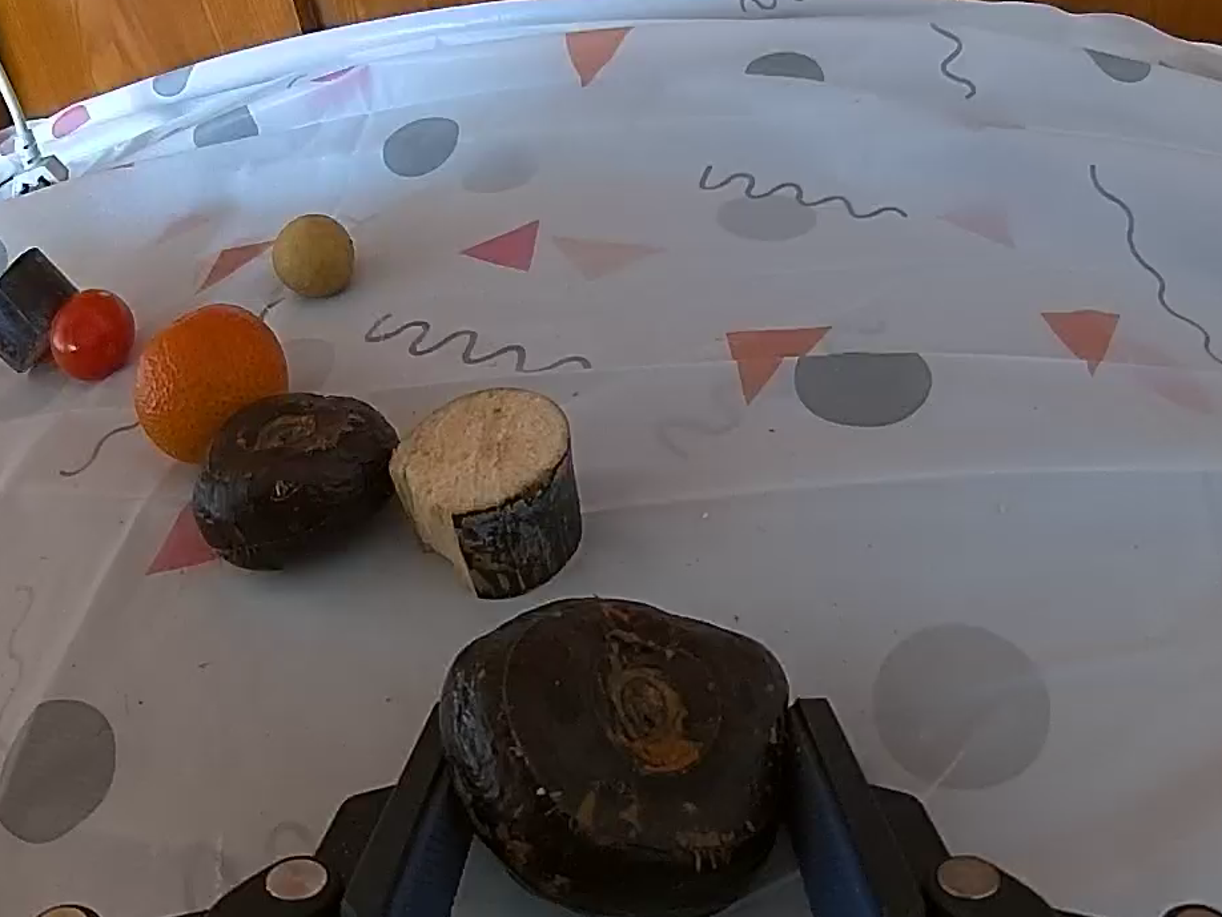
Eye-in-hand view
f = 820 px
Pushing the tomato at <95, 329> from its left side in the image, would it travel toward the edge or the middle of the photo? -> The middle.
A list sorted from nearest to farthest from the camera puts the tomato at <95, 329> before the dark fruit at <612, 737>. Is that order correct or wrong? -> Wrong.
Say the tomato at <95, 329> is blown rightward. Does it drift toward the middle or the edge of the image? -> The middle.
